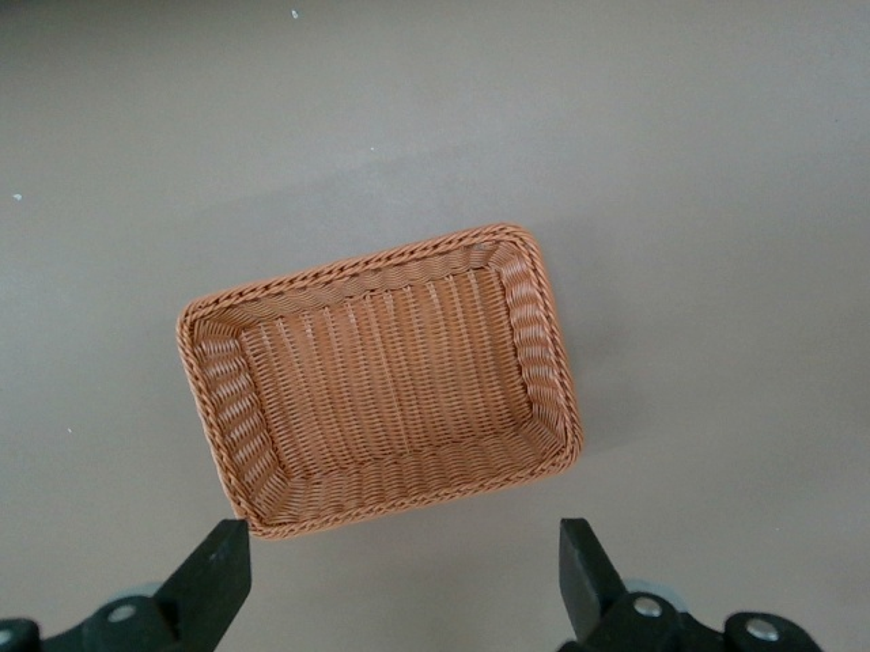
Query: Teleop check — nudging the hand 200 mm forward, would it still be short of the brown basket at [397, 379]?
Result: yes
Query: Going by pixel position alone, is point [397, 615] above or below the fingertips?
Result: below
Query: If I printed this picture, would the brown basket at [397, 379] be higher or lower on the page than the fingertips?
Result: higher
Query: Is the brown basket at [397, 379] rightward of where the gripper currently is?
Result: no
